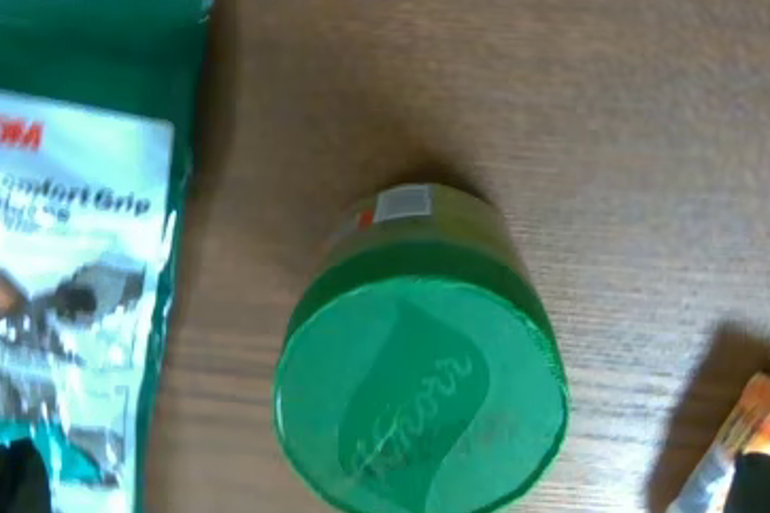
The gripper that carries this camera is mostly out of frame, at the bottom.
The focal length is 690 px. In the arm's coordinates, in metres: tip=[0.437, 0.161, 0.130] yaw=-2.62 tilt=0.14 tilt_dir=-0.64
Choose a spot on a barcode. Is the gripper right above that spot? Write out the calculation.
Barcode: at (407, 201)
Going straight down, the gripper lands at: (381, 332)
Offset right in the picture ≈ 0.005 m
Offset up in the picture ≈ 0.015 m
Picture right, in the arm's axes = (cos(yaw), sin(yaw)) = (cos(-2.62), sin(-2.62)) = (-0.867, -0.498)
Picture up, in the arm's axes = (-sin(yaw), cos(yaw)) = (0.498, -0.867)
Move = offset right × picture right + offset up × picture up = 0.005 × (-0.867, -0.498) + 0.015 × (0.498, -0.867) = (0.003, -0.015) m
Target = tip + move = (0.437, 0.161) + (0.003, -0.015) = (0.440, 0.146) m
Distance to move = √(0.003² + (-0.015)²) = 0.015 m
Lined up (within 0.02 m)? 0.015 < 0.02, so yes
